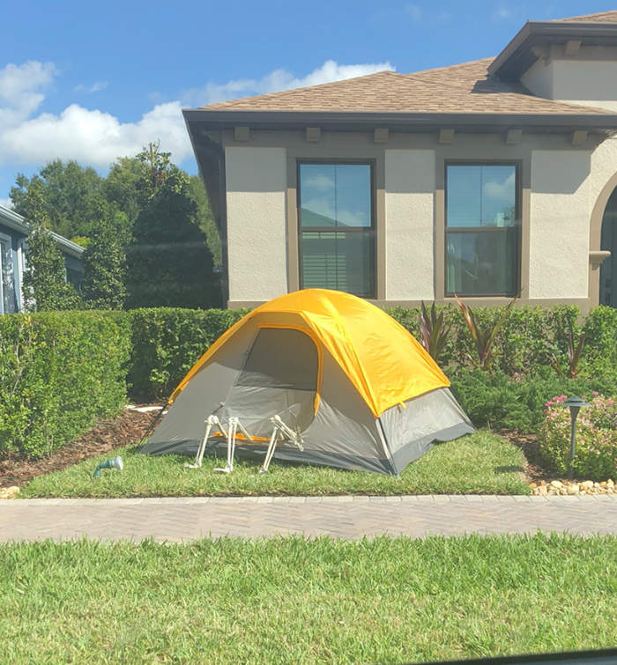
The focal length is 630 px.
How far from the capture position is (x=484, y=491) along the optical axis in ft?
18.7

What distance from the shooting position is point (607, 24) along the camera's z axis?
10.7 meters

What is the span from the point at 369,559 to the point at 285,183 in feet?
24.3

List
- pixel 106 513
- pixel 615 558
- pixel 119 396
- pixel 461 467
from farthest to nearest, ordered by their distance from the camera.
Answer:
pixel 119 396
pixel 461 467
pixel 106 513
pixel 615 558

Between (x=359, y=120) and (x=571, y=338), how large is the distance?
188 inches

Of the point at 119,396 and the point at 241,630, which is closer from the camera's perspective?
the point at 241,630

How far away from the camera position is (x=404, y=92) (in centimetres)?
1124

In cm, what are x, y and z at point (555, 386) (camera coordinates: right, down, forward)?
(328, 71, 838)

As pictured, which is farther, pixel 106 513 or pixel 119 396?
pixel 119 396

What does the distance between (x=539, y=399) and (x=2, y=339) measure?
6.39 m

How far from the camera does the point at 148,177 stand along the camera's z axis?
30.3 meters

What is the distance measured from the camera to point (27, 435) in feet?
22.3

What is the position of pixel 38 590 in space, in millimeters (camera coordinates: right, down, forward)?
(-1603, 1532, 3744)

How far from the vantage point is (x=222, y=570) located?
3.96 m

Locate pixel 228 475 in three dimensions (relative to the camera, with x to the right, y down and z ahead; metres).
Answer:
(-0.77, 1.38, 6.11)

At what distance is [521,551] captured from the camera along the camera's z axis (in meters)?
4.20

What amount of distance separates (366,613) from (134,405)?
733 cm

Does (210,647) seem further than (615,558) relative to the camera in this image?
No

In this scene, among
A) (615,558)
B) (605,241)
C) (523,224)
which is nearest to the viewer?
(615,558)

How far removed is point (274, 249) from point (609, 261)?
8.39m

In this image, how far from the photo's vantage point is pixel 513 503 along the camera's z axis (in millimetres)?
5414

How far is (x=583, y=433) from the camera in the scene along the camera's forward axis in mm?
6355

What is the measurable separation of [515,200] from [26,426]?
8.45 meters
